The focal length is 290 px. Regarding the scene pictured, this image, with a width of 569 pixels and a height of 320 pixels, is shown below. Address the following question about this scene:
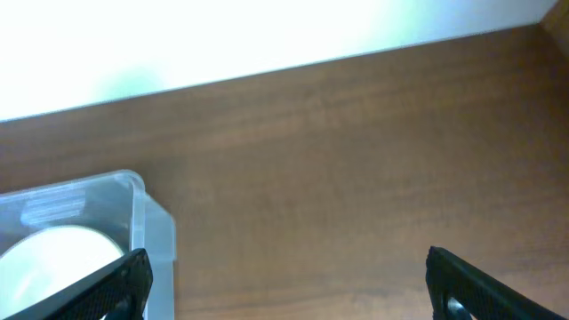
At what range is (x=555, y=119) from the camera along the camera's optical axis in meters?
0.472

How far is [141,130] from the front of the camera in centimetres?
53.6

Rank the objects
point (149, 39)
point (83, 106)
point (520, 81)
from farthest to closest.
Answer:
point (83, 106), point (520, 81), point (149, 39)

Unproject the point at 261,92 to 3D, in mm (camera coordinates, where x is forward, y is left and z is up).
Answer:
(548, 38, 126)

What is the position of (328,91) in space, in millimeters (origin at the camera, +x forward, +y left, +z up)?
(535, -86, 126)

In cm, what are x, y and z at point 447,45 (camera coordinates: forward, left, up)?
(55.6, -32.2, 22.0)

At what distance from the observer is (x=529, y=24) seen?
1.839 feet

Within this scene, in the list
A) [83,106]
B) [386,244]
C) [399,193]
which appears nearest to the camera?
[386,244]

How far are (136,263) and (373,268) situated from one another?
0.380 metres

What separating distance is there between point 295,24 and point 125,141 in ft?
1.210

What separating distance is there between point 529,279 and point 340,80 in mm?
412

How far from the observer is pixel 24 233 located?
1.278 feet

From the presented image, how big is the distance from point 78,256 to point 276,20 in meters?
0.463

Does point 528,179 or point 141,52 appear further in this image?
point 141,52

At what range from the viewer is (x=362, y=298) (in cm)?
38.9

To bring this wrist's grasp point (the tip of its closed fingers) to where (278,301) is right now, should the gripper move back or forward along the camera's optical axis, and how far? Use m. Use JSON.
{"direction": "forward", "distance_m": 0.301}

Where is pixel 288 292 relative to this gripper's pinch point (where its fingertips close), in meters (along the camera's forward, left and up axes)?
(0.305, -0.009, -0.150)

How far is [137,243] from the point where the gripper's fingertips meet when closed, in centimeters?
27.4

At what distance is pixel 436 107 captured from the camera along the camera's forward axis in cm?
50.1

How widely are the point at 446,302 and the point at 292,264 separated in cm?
35.5

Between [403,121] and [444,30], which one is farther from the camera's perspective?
[444,30]

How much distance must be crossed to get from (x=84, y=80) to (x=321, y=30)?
44.0cm

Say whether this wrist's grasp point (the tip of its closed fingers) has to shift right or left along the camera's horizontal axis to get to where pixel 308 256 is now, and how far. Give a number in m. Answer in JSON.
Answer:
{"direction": "right", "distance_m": 0.038}

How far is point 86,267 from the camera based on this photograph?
403 mm

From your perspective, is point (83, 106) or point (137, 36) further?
point (83, 106)

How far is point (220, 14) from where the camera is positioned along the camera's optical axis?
0.451 metres

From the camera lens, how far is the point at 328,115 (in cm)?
51.4
